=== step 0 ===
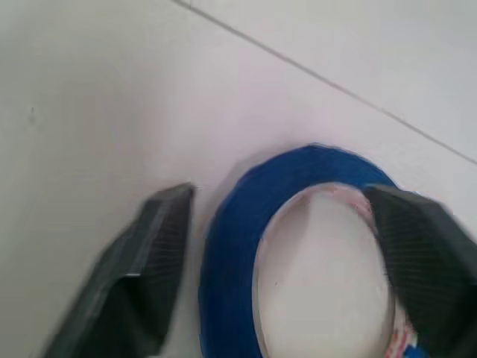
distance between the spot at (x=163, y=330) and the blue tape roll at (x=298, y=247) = 59 mm
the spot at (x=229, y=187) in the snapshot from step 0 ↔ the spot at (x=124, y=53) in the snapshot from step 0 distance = 66 mm
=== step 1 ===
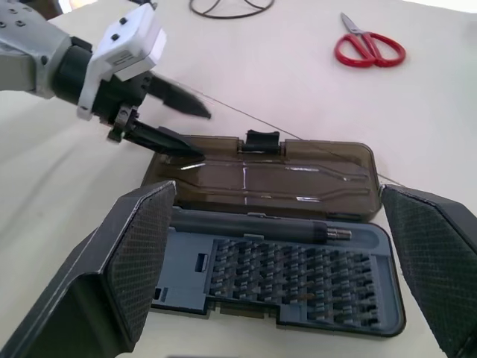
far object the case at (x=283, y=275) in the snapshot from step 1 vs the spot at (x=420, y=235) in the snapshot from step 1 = the case at (x=283, y=275) in the snapshot from step 1
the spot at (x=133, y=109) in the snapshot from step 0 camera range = 107 mm
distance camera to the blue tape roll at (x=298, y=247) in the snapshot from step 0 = 110 mm
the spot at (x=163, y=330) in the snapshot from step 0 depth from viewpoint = 69 mm
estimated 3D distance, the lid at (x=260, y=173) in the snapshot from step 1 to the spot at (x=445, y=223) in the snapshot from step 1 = 214 mm
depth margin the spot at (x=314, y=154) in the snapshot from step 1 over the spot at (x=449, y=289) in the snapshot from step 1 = 224 mm
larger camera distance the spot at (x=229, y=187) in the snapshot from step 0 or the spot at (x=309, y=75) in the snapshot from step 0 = the spot at (x=309, y=75) in the snapshot from step 0
